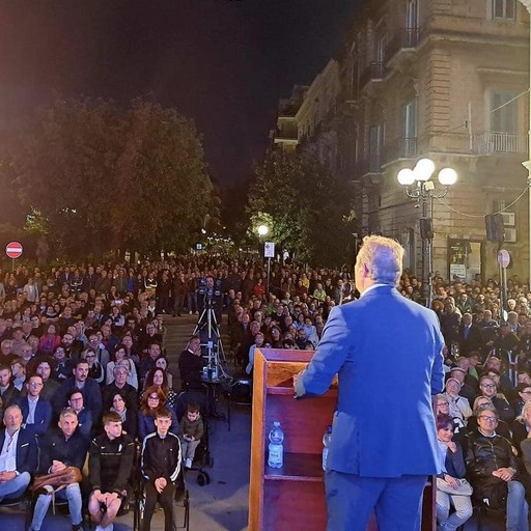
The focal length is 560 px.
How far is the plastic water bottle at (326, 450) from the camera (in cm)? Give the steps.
Edges: (329, 425), (322, 470)
True span ~ 25.1 cm
Span in pixels = sqrt((329 - 322)**2 + (470 - 425)**2) = 46 px
Distance = focal length * true span / span in pixels = 560 * 25.1 / 46 = 305.6 cm
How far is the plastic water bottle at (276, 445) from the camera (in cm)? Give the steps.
Edges: (276, 420), (275, 469)
True span ~ 28.5 cm
Span in pixels = sqrt((276 - 275)**2 + (469 - 420)**2) = 49 px
Distance = focal length * true span / span in pixels = 560 * 28.5 / 49 = 325.7 cm
